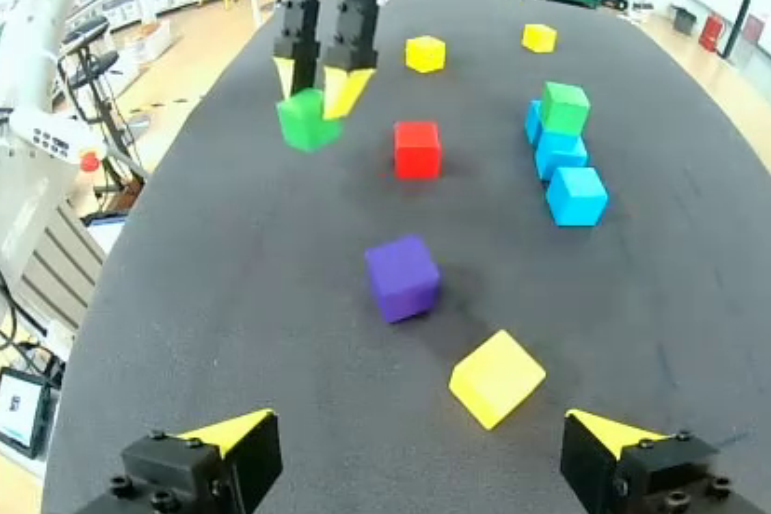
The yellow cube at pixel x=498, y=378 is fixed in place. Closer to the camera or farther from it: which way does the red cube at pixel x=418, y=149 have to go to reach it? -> Closer.
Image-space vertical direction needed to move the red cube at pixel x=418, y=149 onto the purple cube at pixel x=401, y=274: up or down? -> Down.
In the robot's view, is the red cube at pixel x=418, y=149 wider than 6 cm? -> Nope.
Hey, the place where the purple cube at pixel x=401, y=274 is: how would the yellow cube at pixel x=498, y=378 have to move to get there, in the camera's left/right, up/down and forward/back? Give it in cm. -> 4 cm left / 4 cm up / 3 cm forward.
